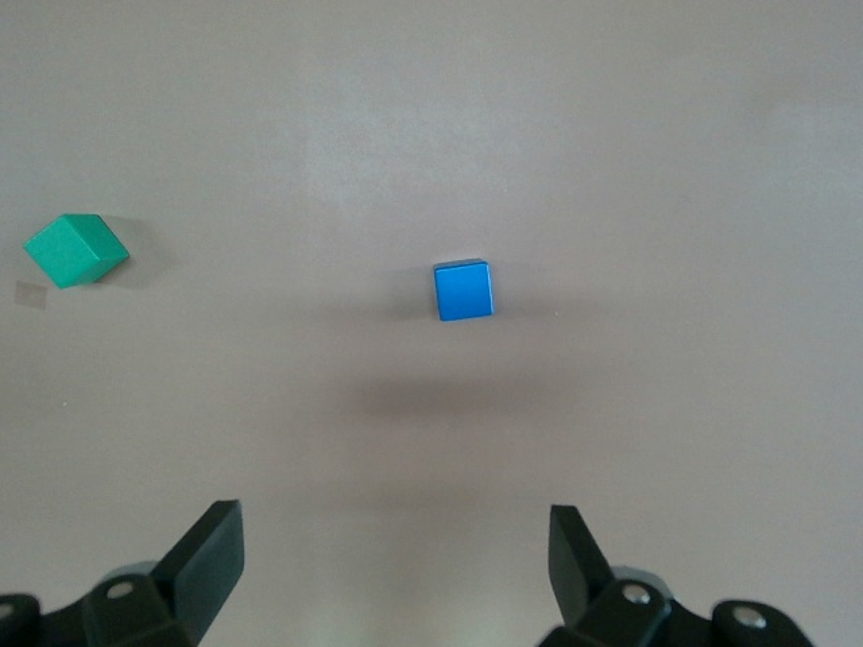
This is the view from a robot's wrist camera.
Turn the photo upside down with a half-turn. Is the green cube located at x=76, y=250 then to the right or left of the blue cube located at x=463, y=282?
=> right
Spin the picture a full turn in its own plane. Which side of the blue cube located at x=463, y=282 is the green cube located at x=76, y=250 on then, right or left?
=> left
